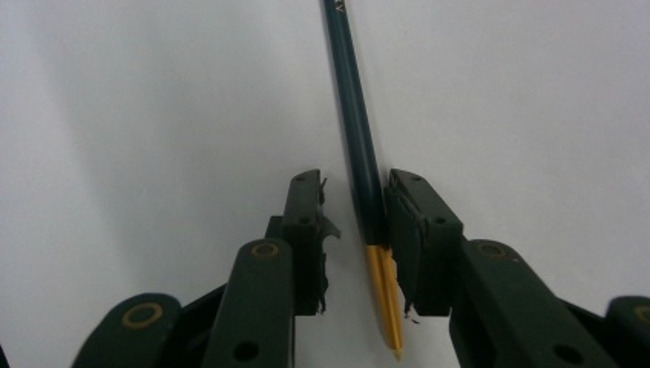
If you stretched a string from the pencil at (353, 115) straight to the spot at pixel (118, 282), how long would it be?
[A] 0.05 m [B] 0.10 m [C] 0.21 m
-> [B]
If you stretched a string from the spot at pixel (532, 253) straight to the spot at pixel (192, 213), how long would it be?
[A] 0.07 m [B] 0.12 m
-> [B]
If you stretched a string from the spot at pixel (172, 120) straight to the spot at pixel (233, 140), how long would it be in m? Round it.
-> 0.02 m
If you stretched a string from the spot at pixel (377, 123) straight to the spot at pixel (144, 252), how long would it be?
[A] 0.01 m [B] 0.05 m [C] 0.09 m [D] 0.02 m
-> [C]
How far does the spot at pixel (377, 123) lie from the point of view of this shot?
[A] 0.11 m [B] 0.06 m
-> [A]
